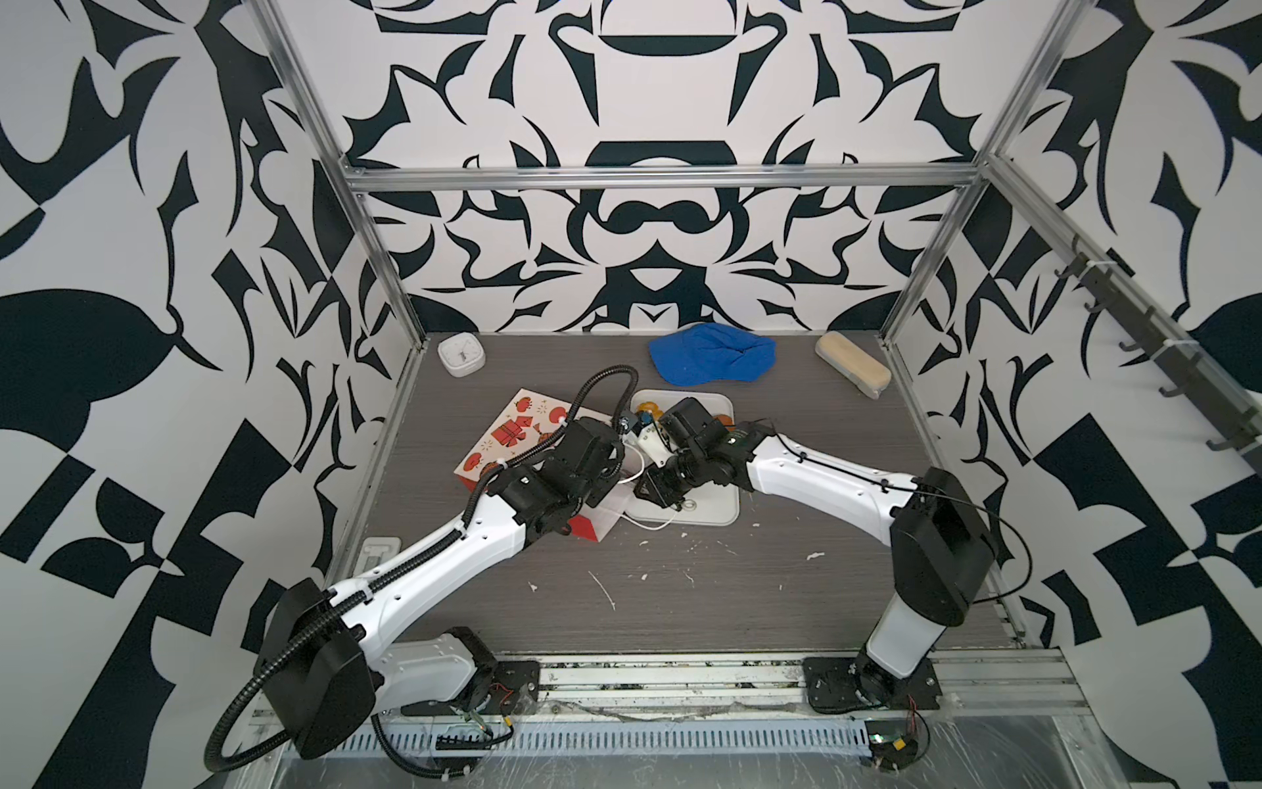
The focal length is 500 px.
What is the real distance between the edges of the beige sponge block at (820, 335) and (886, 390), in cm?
18.9
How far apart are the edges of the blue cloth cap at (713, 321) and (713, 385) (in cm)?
16.9
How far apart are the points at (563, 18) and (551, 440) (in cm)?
65.2
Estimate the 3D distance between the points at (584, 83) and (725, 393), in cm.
65.9
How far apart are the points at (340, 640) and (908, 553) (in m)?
0.496
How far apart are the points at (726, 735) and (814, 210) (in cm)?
94.5
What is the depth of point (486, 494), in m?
0.544
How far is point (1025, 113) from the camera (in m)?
0.852
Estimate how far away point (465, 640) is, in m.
0.663
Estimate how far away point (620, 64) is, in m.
0.818
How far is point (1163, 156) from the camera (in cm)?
63.5
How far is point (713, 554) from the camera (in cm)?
89.0
